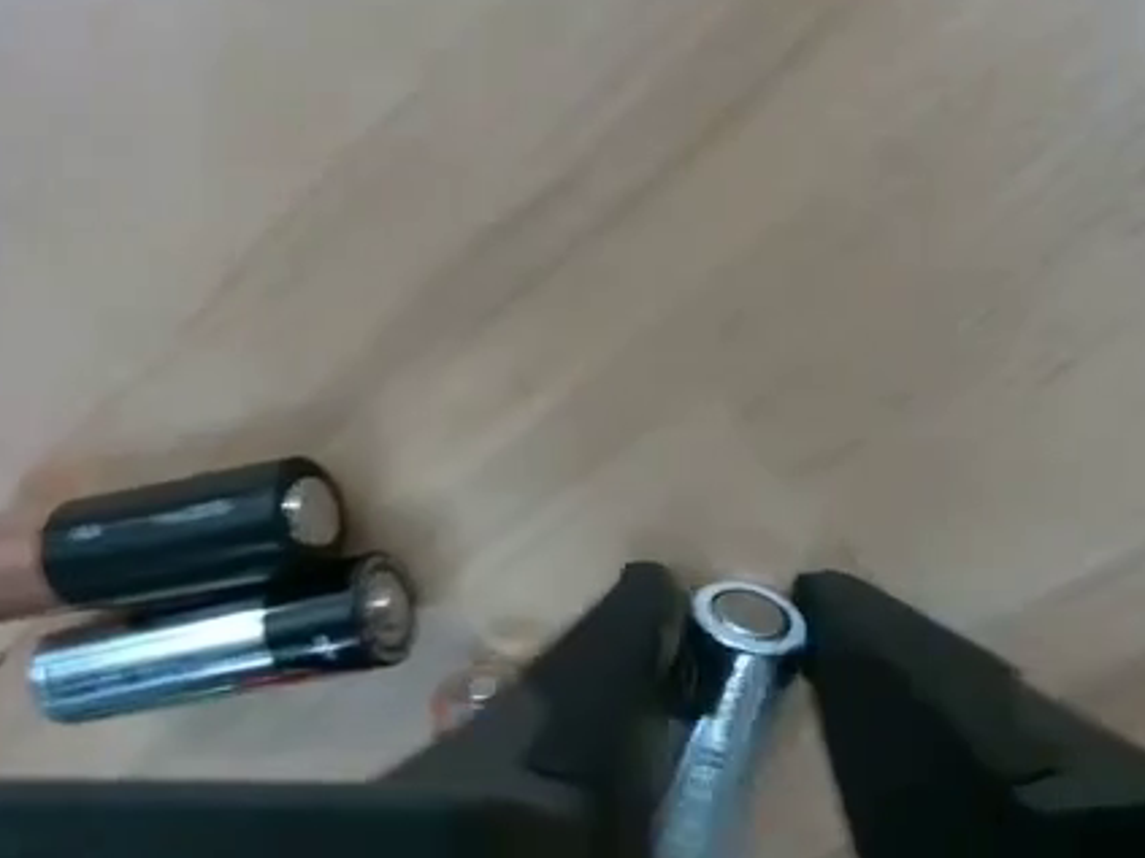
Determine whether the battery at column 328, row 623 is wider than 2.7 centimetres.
No.
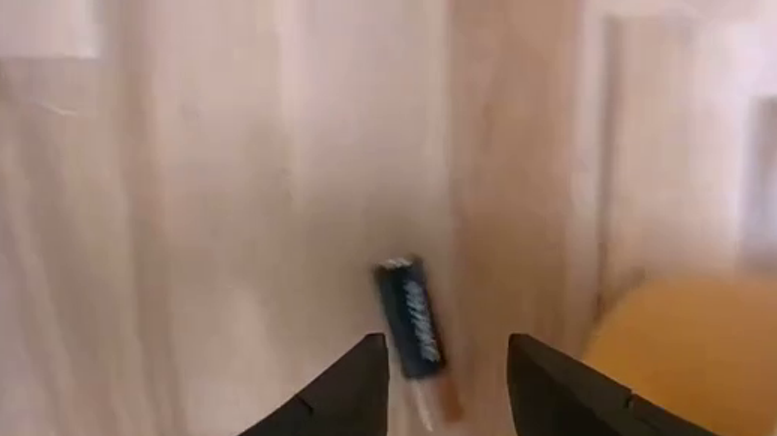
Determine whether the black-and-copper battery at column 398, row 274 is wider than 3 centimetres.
No.
